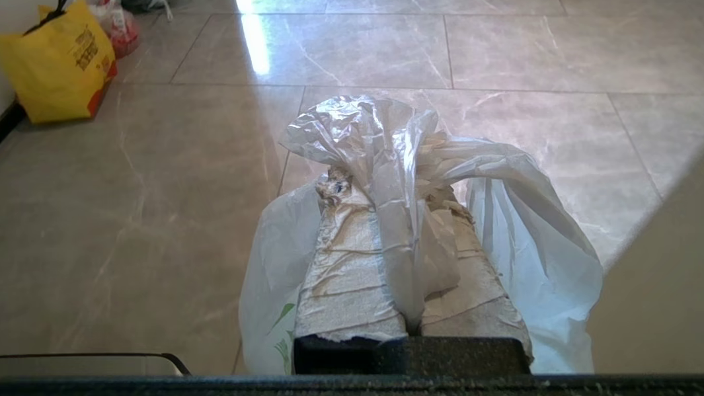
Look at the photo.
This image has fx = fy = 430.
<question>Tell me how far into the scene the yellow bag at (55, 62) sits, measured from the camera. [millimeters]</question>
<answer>1064 millimeters</answer>
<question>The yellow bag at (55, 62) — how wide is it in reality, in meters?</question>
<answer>0.285 meters</answer>
